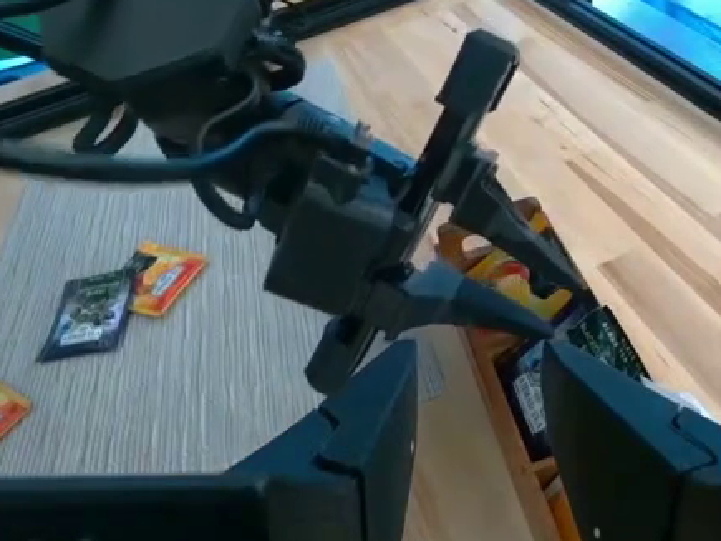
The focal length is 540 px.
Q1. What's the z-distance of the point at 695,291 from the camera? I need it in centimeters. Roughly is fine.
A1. The point at 695,291 sits about 33cm away.

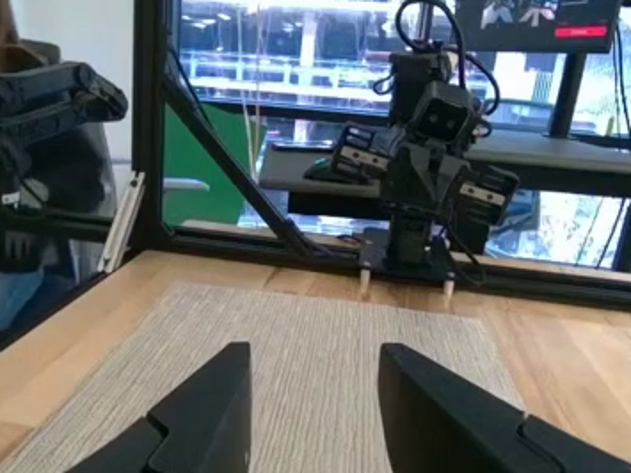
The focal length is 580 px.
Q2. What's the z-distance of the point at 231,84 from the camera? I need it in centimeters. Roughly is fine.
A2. The point at 231,84 sits about 360cm away.

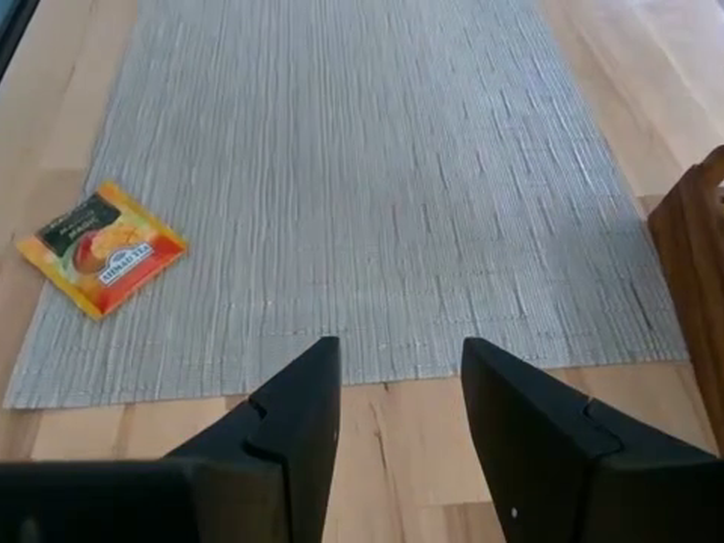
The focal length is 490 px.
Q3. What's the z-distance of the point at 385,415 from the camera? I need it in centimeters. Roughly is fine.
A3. The point at 385,415 sits about 24cm away.

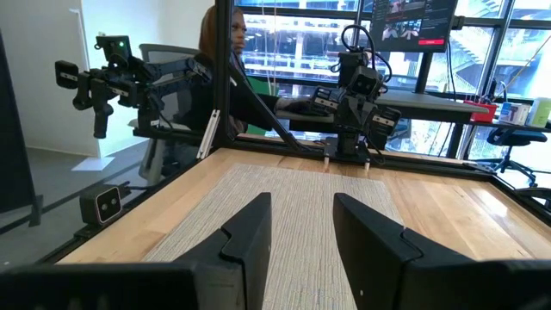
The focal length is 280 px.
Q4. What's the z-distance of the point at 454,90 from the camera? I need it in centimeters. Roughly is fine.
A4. The point at 454,90 sits about 326cm away.

